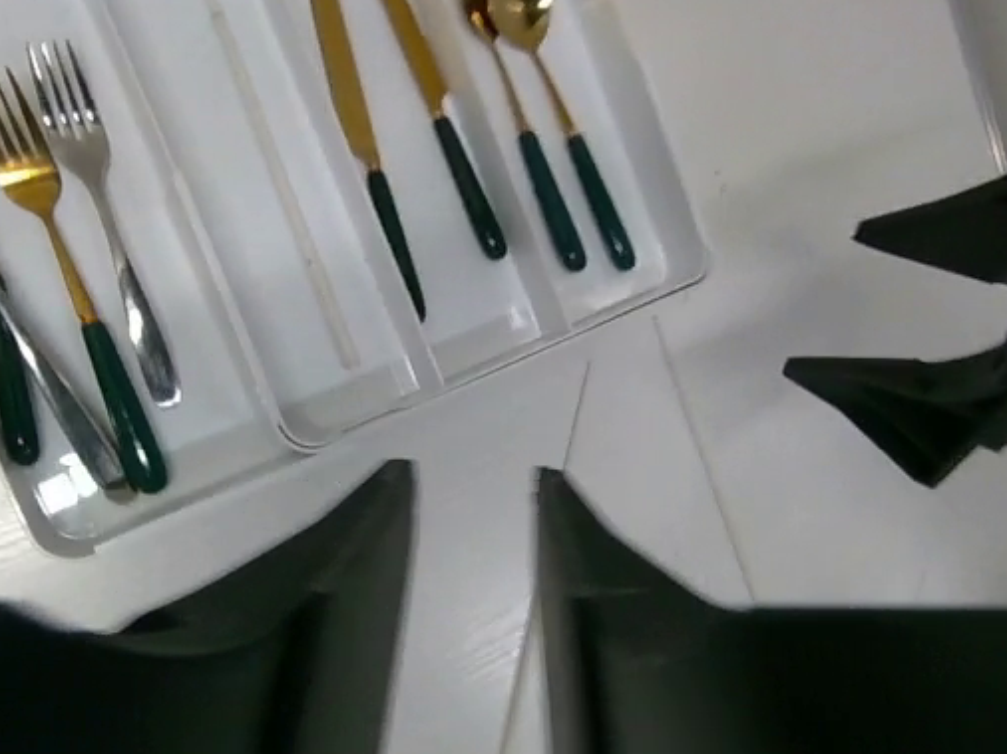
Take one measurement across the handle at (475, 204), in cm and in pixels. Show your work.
Actual span ~ 8.0 cm
Endpoints: (437, 118), (499, 256)
Span in pixels = sqrt((499 - 437)**2 + (256 - 118)**2) = 151 px
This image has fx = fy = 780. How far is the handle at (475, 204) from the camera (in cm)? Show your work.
Distance = focal length * actual span / span in pixels = 780 * 8.0 / 151 = 41.3 cm
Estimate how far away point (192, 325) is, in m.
0.37
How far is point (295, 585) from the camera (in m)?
0.09
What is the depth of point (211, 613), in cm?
7.6
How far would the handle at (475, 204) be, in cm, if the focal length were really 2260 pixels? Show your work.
Distance = focal length * actual span / span in pixels = 2260 * 8.0 / 151 = 119.7 cm
